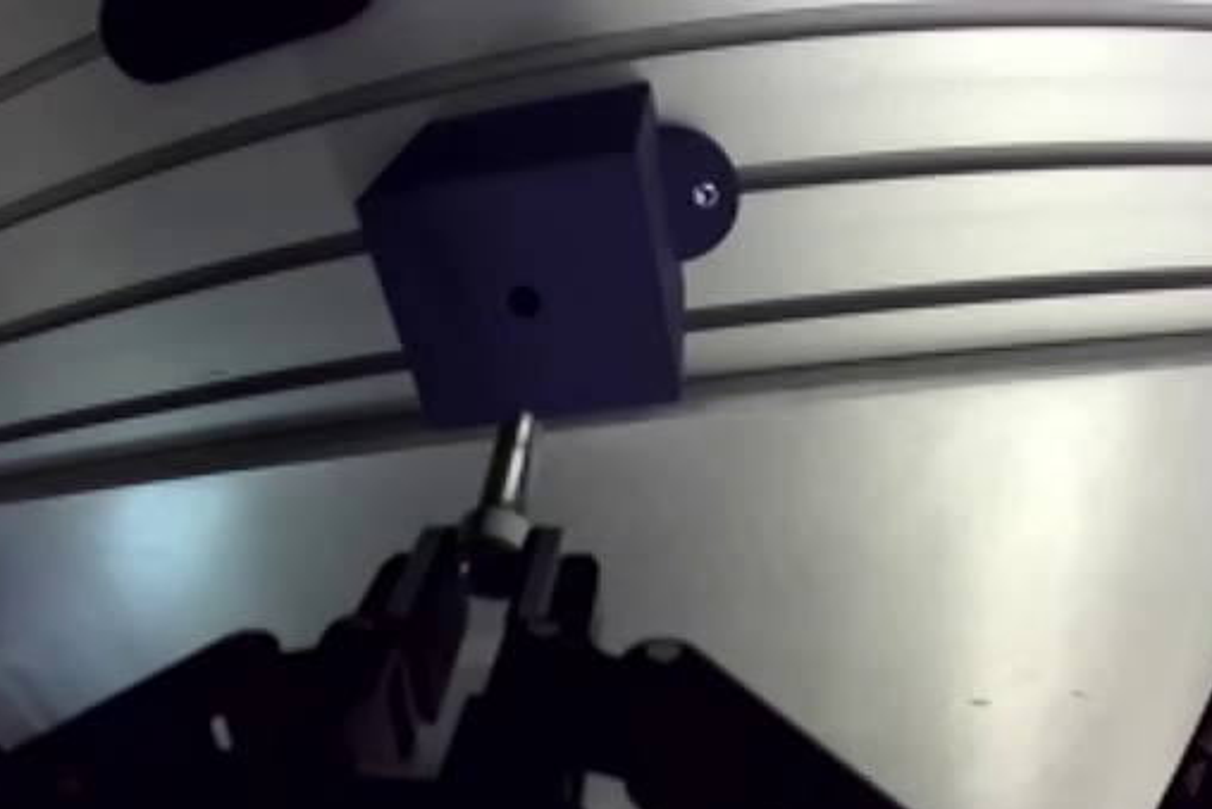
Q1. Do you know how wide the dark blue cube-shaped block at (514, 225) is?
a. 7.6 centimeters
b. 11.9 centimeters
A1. a. 7.6 centimeters

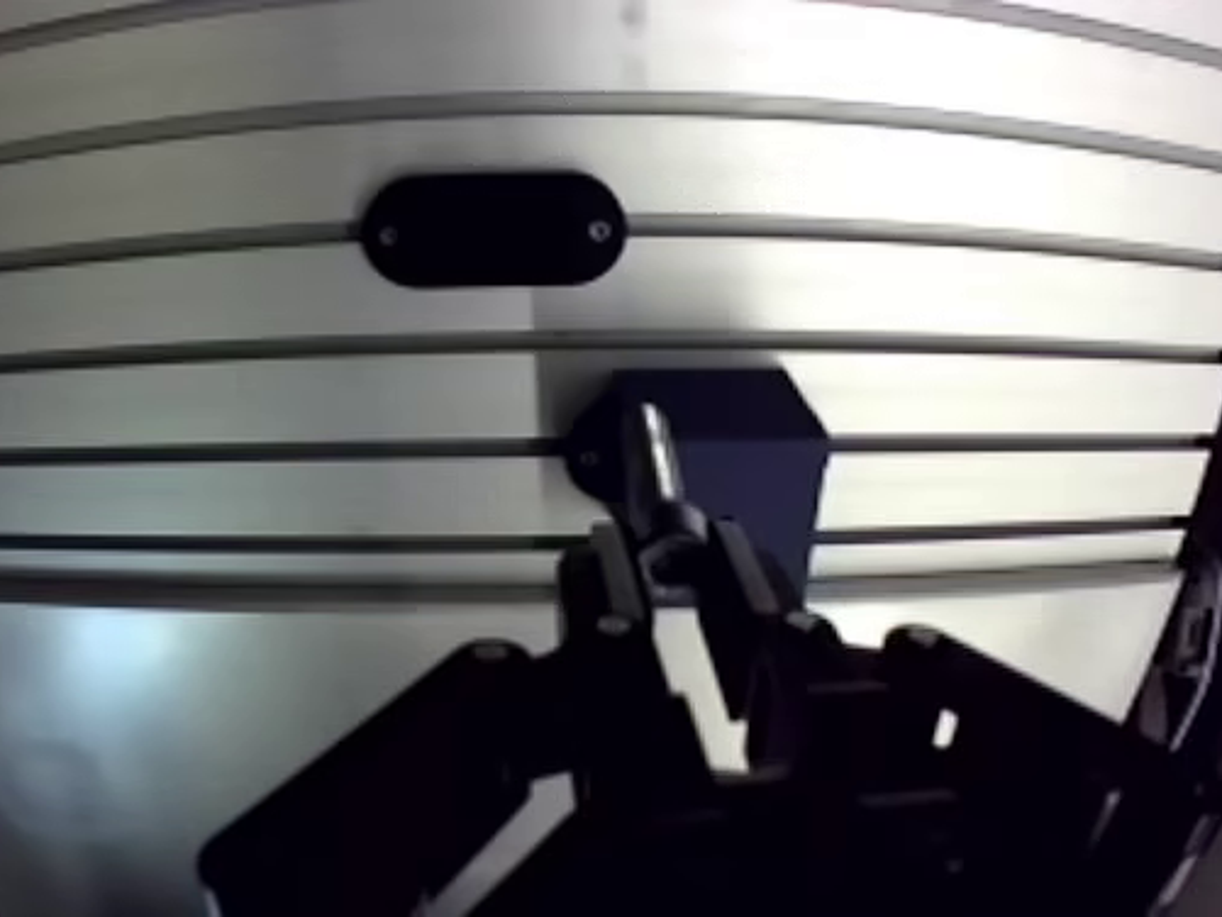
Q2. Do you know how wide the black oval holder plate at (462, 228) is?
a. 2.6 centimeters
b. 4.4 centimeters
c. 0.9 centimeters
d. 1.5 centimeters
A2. b. 4.4 centimeters

